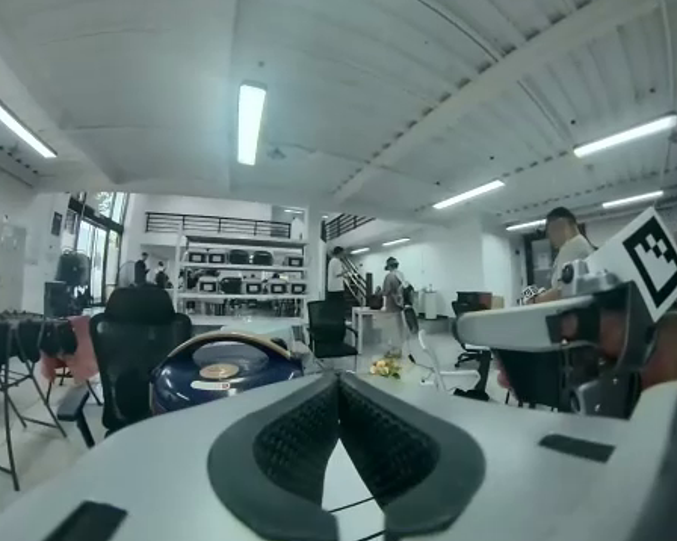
Give me the range from the camera to pixel column 188, row 192.
[a] 3.15 metres
[b] 1.91 metres
Answer: [a] 3.15 metres
What's the distance from my viewpoint to pixel column 457, row 183?
[a] 3.40 metres
[b] 7.39 metres
Answer: [a] 3.40 metres
Can you tell how far pixel column 280, row 73 is from the camera?
[a] 2.39 metres
[b] 1.48 metres
Answer: [b] 1.48 metres
Give me the direct distance from pixel column 209, row 386 to pixel column 333, row 142.
[a] 3.96 metres
[b] 5.58 metres
[c] 7.86 metres
[d] 2.81 metres
Answer: [d] 2.81 metres
So is pixel column 333, row 142 further from the camera than 3 metres, would you say?
[a] Yes
[b] No
Answer: [b] No
For this image, determine the depth of pixel column 203, row 156.
[a] 1.23 metres
[b] 2.56 metres
Answer: [b] 2.56 metres
What distance separates pixel column 209, row 386 from the camera?
[a] 0.27 metres
[b] 0.15 metres
Answer: [a] 0.27 metres
How far apart are pixel column 508, row 188 and pixel column 280, row 73 in real space, point to point?
[a] 7.17 metres
[b] 23.68 metres
[c] 13.03 metres
[d] 3.95 metres
Answer: [d] 3.95 metres
